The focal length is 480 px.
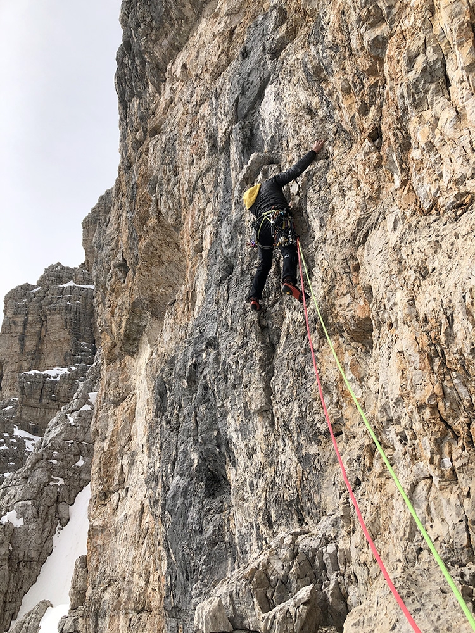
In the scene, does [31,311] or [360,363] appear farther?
[31,311]

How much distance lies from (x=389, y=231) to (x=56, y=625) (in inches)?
904

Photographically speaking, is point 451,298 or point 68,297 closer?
point 451,298

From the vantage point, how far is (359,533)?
161 inches

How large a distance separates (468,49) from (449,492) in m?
3.11

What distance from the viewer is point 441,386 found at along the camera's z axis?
3473mm

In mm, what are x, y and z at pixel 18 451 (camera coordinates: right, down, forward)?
(-17176, 10564, 37500)

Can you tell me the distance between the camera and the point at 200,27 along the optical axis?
10438 mm

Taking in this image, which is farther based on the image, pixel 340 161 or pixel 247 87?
pixel 247 87

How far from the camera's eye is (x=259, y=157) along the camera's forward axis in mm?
6957

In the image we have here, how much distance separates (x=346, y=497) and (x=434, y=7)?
4174 mm

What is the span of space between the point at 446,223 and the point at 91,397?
3250 centimetres

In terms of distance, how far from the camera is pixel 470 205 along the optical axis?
134 inches

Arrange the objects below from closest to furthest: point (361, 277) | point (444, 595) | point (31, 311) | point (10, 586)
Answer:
point (444, 595)
point (361, 277)
point (10, 586)
point (31, 311)

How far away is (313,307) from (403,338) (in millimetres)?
1629

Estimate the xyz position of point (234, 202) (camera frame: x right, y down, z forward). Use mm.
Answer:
(-55, -1798, 7555)

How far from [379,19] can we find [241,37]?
490 cm

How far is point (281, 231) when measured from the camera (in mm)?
5898

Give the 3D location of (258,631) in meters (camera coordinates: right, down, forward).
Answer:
(0.20, 2.95, 4.48)

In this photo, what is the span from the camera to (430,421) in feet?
11.6

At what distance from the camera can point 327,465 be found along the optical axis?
488 cm

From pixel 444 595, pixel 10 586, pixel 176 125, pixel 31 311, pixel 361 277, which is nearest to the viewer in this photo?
pixel 444 595

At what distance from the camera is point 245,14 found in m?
8.63
